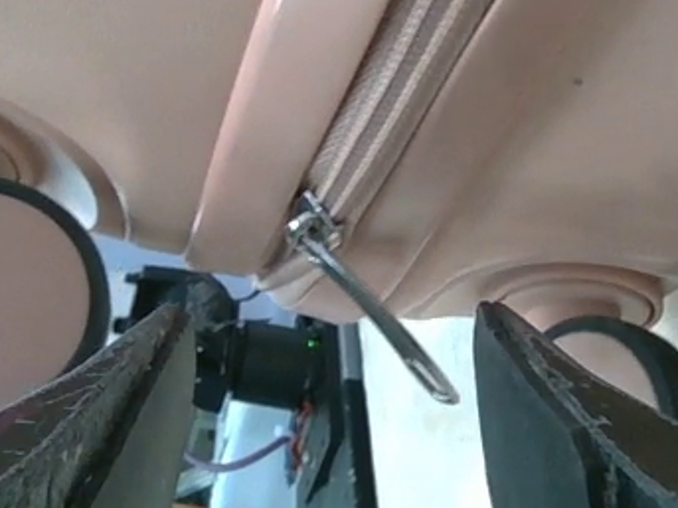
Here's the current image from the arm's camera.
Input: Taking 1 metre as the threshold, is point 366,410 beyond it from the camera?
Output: nope
